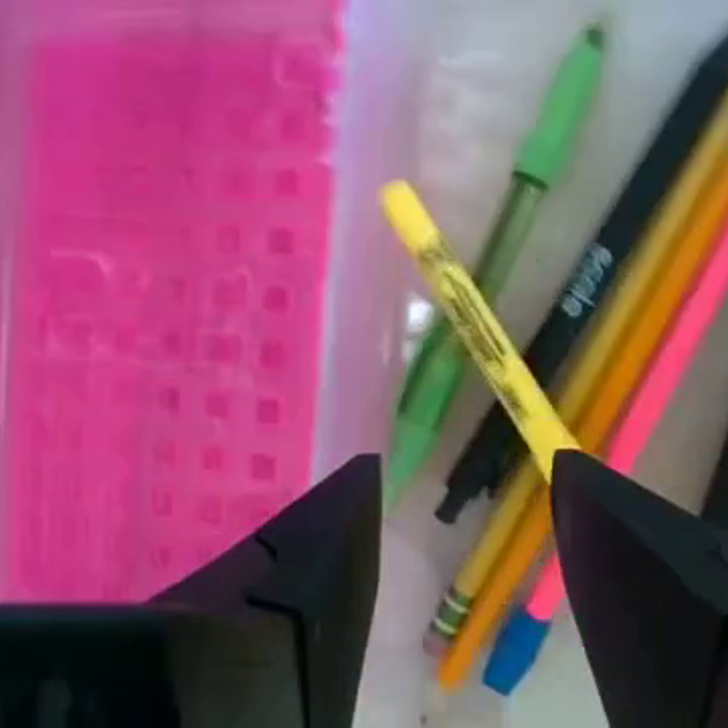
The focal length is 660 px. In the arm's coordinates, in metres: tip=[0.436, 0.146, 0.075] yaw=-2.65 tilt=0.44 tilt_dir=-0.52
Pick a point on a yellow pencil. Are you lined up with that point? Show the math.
Yellow pencil: at (468, 314)
Spot straight below the gripper: (510, 447)
Offset right in the image ≈ -0.009 m
Offset up in the image ≈ 0.033 m
Image right, in the arm's axes = (cos(yaw), sin(yaw)) = (cos(-2.65), sin(-2.65)) = (-0.882, -0.472)
Image up, in the arm's axes = (-sin(yaw), cos(yaw)) = (0.472, -0.882)
Move = offset right × image right + offset up × image up = -0.009 × (-0.882, -0.472) + 0.033 × (0.472, -0.882) = (0.024, -0.025) m
New position = tip + move = (0.436, 0.146) + (0.024, -0.025) = (0.460, 0.121) m
Length of the move = √(0.024² + (-0.025)²) = 0.035 m
Lined up (within 0.02 m)? 0.035 ≥ 0.02, so no
